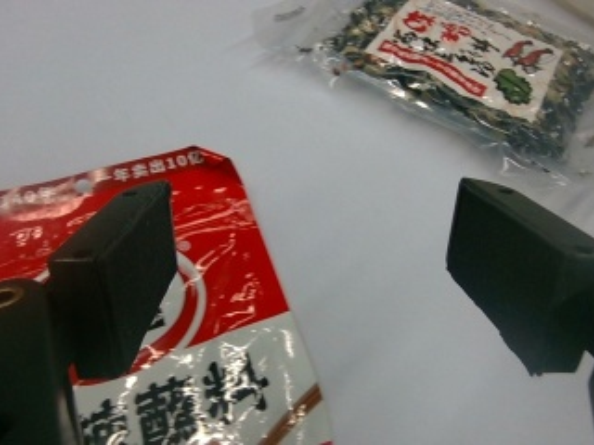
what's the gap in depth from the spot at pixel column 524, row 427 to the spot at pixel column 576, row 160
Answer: Estimated 6.8 cm.
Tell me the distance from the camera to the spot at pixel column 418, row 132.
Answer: The camera is 26.4 cm from the spot at pixel column 418, row 132.
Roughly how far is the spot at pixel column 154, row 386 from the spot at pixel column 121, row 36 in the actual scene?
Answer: Roughly 24.3 cm.
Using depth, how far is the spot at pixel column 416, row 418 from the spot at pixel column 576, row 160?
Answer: The distance is about 18.5 cm.
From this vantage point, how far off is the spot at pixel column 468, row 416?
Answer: Around 18.0 cm.
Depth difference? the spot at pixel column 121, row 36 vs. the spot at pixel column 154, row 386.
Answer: Something like 11.7 cm.
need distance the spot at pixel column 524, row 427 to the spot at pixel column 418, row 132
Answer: It's about 17.3 cm.
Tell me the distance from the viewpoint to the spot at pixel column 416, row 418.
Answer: Roughly 17.7 cm.
